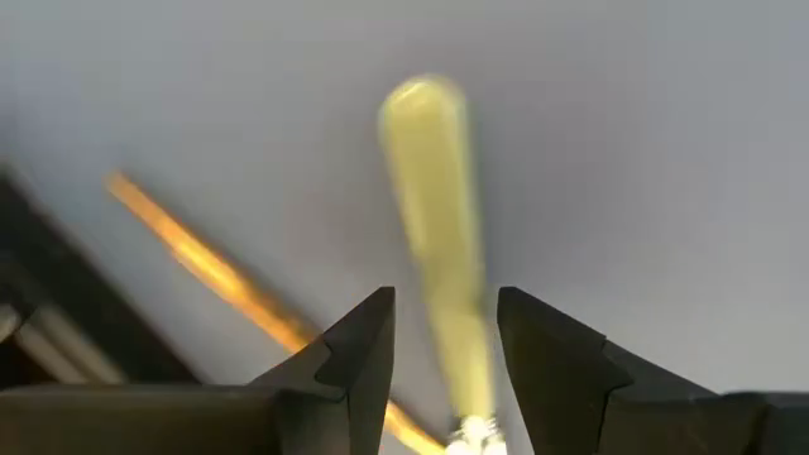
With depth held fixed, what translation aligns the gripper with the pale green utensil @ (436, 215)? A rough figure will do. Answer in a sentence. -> The offset is 0 cm left and 2 cm up.
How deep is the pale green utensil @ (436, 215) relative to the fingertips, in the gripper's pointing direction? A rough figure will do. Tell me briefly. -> 1 cm forward.
